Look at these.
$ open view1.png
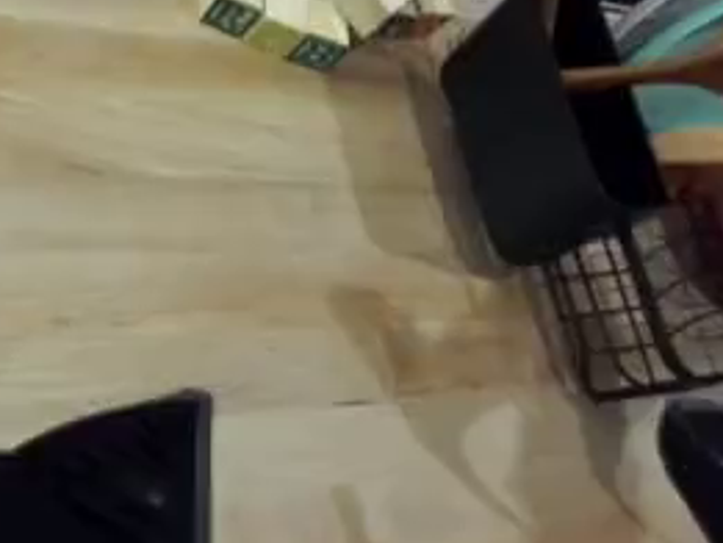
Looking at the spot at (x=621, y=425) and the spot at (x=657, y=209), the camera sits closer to the spot at (x=657, y=209).
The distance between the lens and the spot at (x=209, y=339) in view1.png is 53cm.
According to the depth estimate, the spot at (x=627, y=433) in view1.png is 70cm from the camera.
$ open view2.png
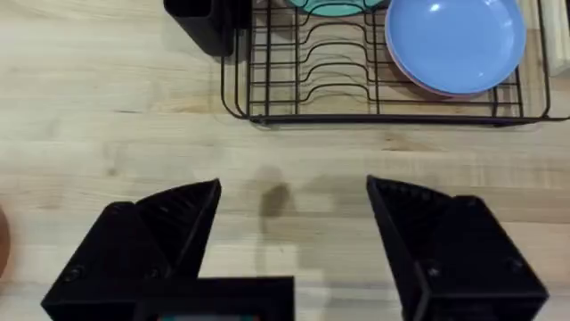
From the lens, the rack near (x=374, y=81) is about 46cm away.
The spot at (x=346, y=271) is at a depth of 42cm.
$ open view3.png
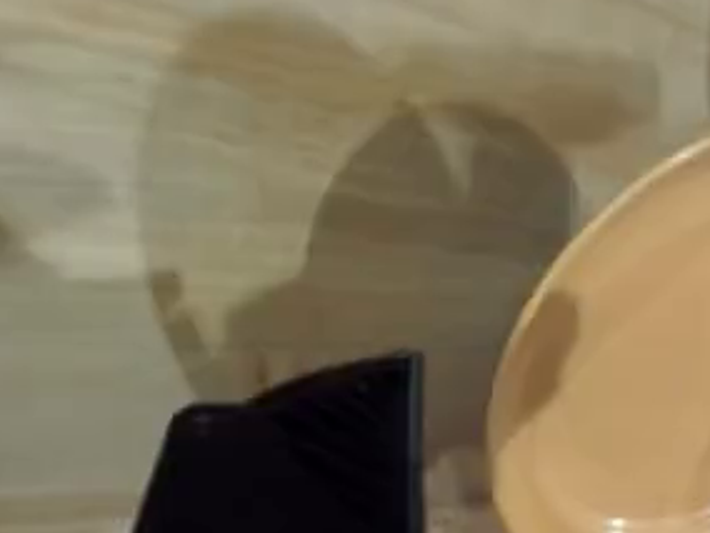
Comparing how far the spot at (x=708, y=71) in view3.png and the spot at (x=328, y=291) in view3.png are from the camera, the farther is the spot at (x=708, y=71) in view3.png.
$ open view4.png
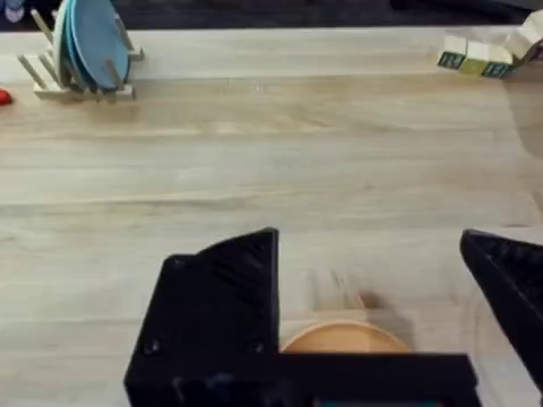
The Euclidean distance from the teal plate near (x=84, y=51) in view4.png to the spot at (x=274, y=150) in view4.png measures 25cm.
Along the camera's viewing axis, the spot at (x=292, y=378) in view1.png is 56cm out.
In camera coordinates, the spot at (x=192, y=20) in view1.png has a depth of 61cm.
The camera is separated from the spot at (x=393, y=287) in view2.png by 42cm.
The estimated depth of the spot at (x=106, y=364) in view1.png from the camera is 49cm.
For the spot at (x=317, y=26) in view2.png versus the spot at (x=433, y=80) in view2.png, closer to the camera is the spot at (x=433, y=80) in view2.png.
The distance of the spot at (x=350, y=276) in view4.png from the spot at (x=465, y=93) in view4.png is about 31cm.
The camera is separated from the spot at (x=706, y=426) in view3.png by 30cm.
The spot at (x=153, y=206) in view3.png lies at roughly 31cm from the camera.
